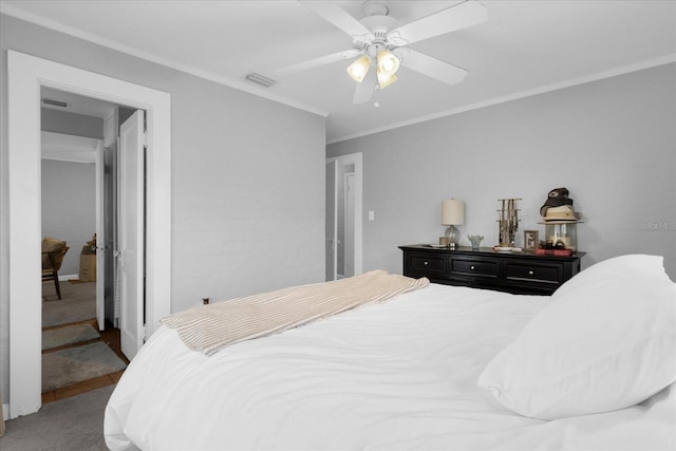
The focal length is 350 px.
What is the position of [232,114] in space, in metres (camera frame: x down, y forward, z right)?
(-1.03, 3.29, -0.98)

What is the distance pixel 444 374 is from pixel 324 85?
2.89 metres

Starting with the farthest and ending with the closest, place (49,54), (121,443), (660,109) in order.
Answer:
(660,109) → (49,54) → (121,443)

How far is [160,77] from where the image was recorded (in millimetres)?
2844

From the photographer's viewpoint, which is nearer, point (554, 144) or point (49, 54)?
point (49, 54)

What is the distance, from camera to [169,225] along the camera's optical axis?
287 cm

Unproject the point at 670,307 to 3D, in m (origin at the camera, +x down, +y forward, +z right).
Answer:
(0.18, 0.76, 0.71)

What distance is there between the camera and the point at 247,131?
340 cm

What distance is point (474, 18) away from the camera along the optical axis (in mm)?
1638

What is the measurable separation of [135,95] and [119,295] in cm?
188

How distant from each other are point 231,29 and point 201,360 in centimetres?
215

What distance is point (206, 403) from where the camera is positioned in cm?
103

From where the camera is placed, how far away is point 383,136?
4.72 meters

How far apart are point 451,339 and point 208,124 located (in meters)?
2.71

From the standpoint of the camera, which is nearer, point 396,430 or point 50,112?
point 396,430

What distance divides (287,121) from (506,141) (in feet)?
7.48

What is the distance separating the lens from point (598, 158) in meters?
3.09

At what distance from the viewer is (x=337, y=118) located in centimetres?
438

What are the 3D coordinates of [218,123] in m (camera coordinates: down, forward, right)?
(-0.92, 3.19, -1.08)

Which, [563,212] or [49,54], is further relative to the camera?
[563,212]

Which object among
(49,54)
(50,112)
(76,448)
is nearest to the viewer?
(76,448)

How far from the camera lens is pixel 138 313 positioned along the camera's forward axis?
2826mm

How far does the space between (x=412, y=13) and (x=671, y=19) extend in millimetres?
1662
